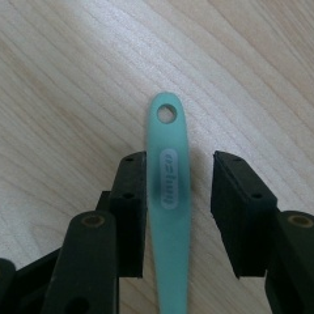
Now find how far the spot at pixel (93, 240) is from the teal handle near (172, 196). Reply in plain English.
A string stretched from the teal handle near (172, 196) to the spot at pixel (93, 240) would measure 4.2 cm.
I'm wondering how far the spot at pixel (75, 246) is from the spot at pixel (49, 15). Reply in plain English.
The spot at pixel (75, 246) lies at a distance from the spot at pixel (49, 15) of about 9.8 cm.
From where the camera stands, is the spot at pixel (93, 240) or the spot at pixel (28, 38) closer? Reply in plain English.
Looking at the spot at pixel (93, 240) and the spot at pixel (28, 38), what sits nearer the lens is the spot at pixel (93, 240).
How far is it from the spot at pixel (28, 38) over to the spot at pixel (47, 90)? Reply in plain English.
Measured point to point, the spot at pixel (28, 38) and the spot at pixel (47, 90) are 2.2 cm apart.
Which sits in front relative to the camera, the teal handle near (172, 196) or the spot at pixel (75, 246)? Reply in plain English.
In the depth comparison of the teal handle near (172, 196) and the spot at pixel (75, 246), the closer one is the spot at pixel (75, 246).
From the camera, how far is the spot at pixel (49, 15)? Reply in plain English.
The range from the camera to the spot at pixel (49, 15) is 11.5 cm.
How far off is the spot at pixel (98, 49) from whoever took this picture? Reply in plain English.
The camera sees the spot at pixel (98, 49) at a depth of 11.8 cm.
